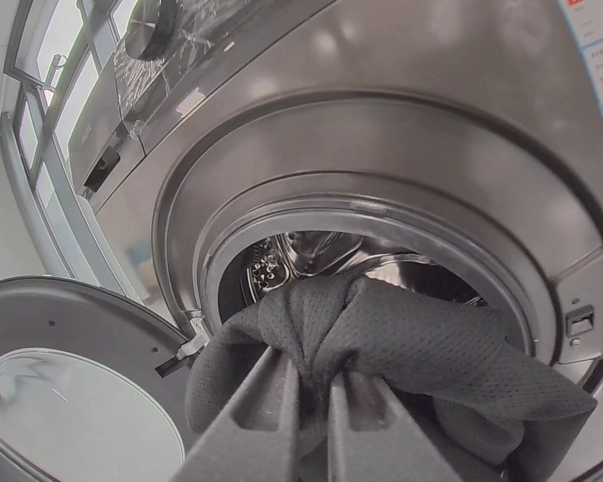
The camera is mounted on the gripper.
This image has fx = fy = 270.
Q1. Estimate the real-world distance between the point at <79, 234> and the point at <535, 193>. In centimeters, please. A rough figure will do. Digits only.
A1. 286

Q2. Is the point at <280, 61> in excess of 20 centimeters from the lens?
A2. No.

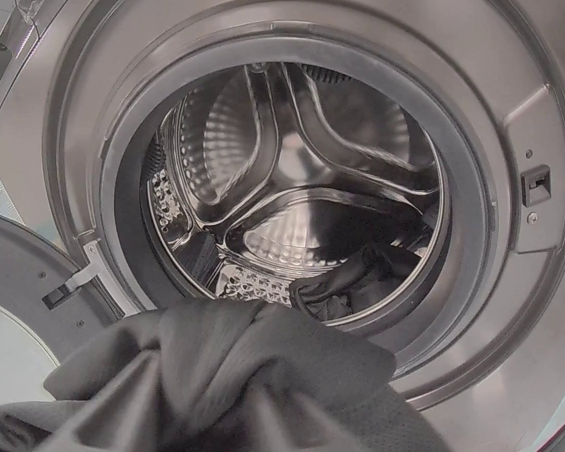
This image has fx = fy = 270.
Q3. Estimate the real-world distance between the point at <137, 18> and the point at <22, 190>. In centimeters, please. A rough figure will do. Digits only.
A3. 24

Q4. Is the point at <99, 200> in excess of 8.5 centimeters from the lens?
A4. Yes.

